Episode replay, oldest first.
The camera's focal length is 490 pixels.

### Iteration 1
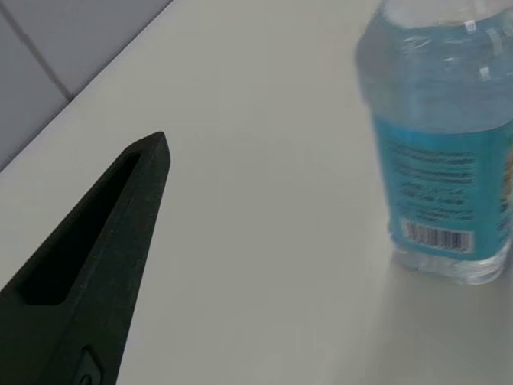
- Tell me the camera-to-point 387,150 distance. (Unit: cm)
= 17.9
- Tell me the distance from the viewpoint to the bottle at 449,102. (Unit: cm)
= 14.5

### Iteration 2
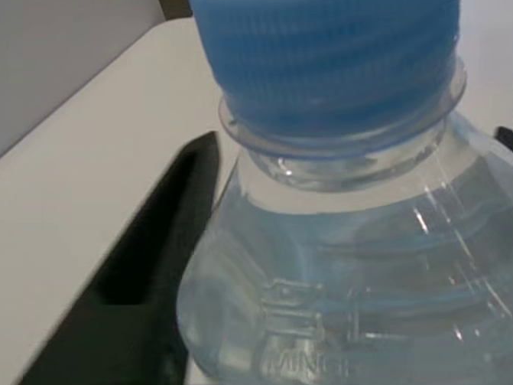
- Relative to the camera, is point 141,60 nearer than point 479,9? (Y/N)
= N

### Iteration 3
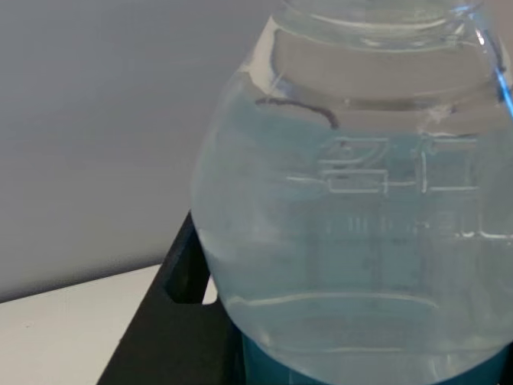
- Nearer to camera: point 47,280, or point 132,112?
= point 132,112
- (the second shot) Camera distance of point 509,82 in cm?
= 33.2
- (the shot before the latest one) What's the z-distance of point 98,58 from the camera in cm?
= 51.0
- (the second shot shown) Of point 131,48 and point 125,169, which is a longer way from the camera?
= point 131,48
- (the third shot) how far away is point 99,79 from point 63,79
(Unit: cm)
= 1.1
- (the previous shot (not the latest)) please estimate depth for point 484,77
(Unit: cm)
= 34.5
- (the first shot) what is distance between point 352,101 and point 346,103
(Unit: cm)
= 0.5
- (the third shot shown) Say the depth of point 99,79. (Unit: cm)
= 17.9
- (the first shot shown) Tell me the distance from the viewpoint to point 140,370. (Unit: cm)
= 26.7
